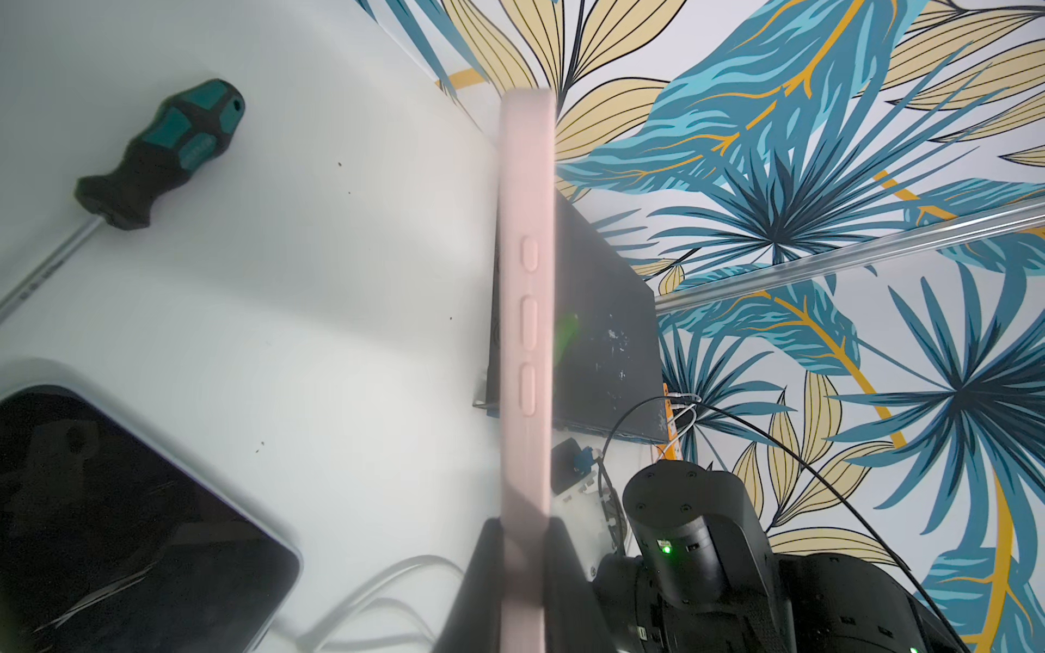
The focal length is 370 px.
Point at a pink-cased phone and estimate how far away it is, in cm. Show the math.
Position in the image: (531, 373)
Endpoints: (501, 371), (551, 371)
Span in the image = 551 - 501 = 50 px
Actual span ≈ 1.0 cm
Depth = focal length · actual span / span in the image = 370 · 1.0 / 50 = 7.4 cm
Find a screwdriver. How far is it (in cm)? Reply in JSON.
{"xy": [190, 130], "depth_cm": 19.1}
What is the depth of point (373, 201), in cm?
30.6
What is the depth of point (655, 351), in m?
0.693
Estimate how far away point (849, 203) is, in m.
0.603
